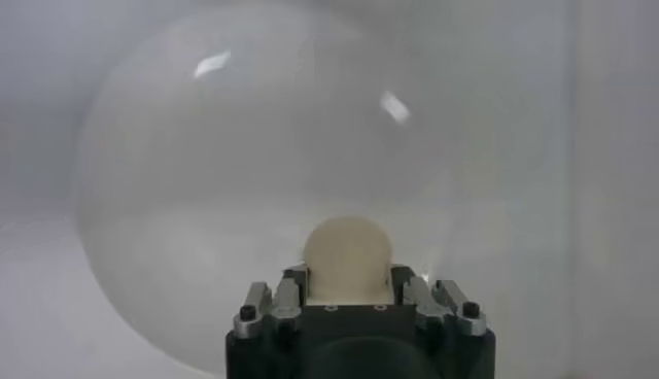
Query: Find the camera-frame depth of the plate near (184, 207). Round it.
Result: Roughly 28 centimetres from the viewpoint.
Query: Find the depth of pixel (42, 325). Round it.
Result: Roughly 26 centimetres from the viewpoint.
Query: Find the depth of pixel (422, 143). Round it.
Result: Roughly 33 centimetres from the viewpoint.
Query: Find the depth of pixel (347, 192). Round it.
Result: Roughly 31 centimetres from the viewpoint.
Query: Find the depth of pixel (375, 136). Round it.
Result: Roughly 32 centimetres from the viewpoint.
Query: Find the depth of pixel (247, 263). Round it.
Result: Roughly 29 centimetres from the viewpoint.
